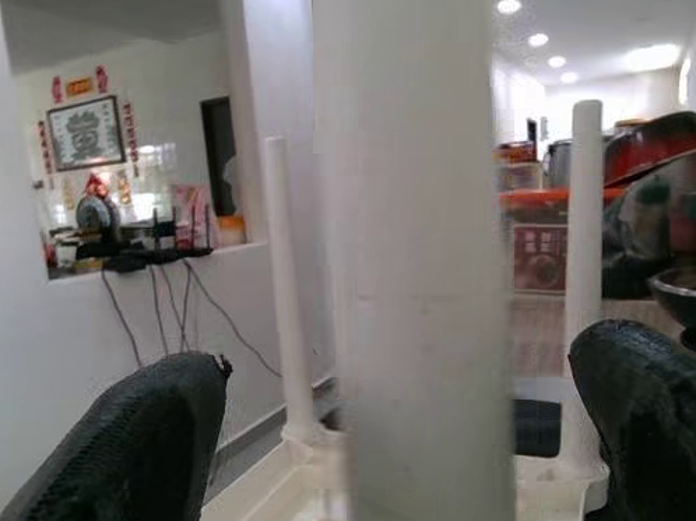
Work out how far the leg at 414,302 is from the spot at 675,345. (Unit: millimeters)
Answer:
About 38 mm.
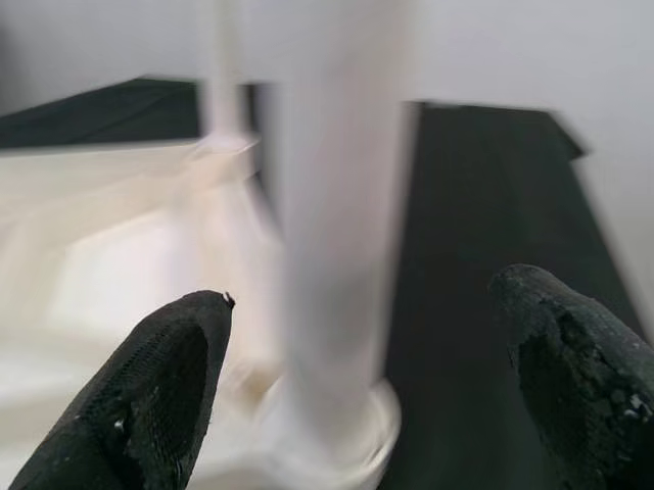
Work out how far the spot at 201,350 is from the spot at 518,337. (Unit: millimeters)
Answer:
About 65 mm.
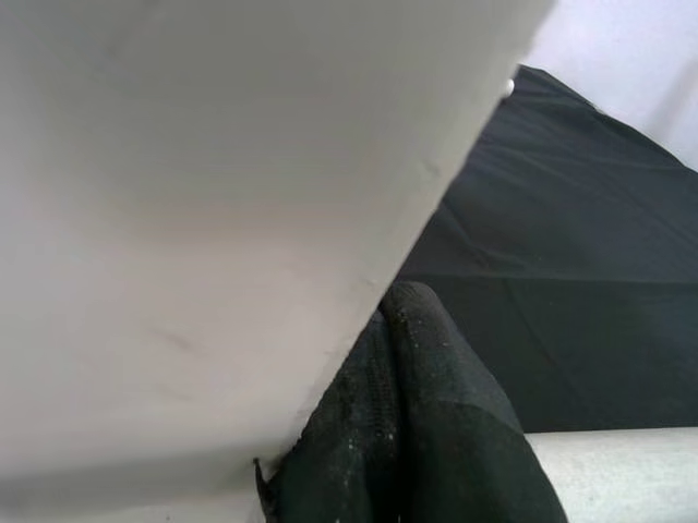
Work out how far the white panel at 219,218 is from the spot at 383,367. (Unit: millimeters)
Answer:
About 33 mm.
